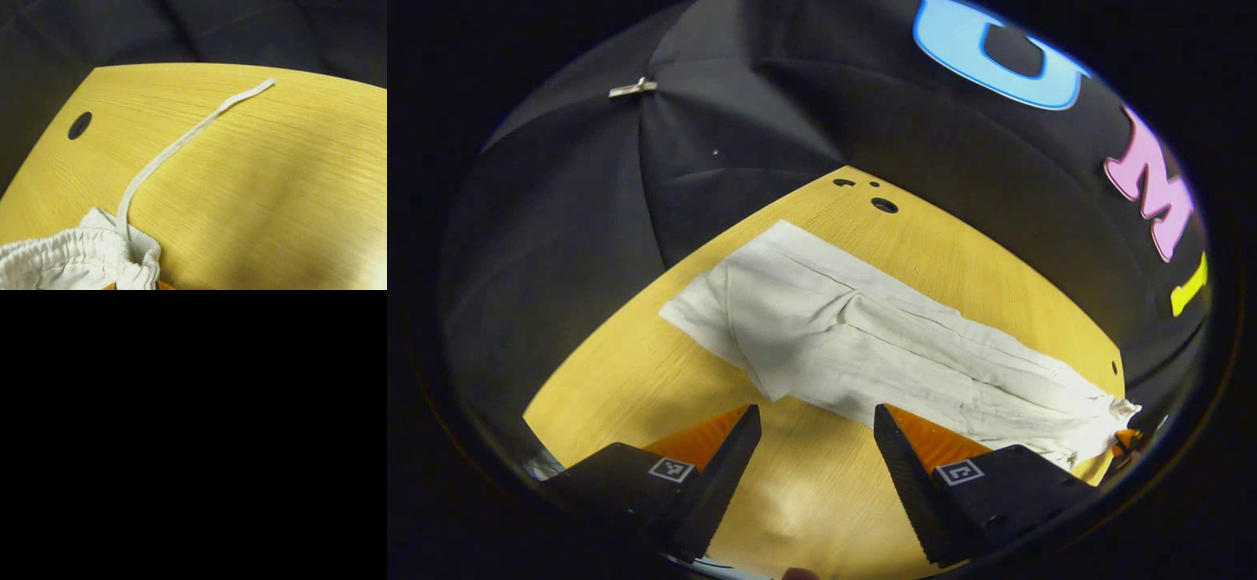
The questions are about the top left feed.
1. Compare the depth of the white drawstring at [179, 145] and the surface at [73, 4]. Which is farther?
The surface at [73, 4].
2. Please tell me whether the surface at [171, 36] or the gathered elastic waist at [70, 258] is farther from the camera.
The surface at [171, 36].
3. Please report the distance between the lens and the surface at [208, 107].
About 224 millimeters.
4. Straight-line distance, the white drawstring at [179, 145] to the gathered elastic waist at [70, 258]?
About 135 millimeters.
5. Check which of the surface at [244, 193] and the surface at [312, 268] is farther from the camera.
The surface at [244, 193].
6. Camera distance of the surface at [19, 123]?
About 373 millimeters.
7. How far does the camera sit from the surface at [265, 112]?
About 189 millimeters.
